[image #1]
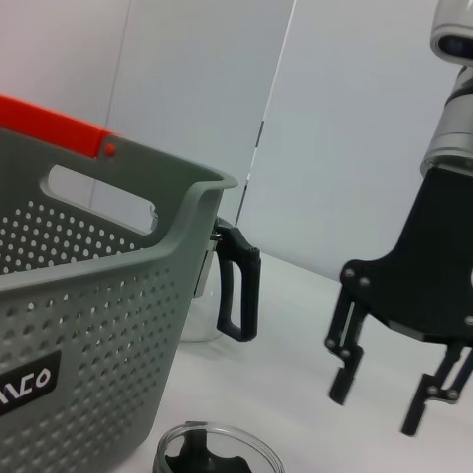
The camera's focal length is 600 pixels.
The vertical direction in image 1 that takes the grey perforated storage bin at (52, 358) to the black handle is up.
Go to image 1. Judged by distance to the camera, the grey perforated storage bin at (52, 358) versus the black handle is closer.
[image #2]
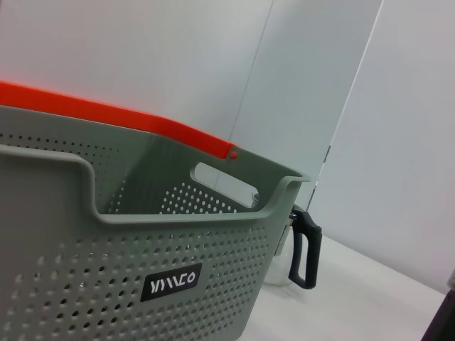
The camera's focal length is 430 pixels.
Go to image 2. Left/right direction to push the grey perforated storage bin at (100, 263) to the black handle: right.
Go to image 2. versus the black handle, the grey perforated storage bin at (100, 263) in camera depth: closer
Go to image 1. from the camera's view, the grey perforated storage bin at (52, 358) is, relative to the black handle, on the left.
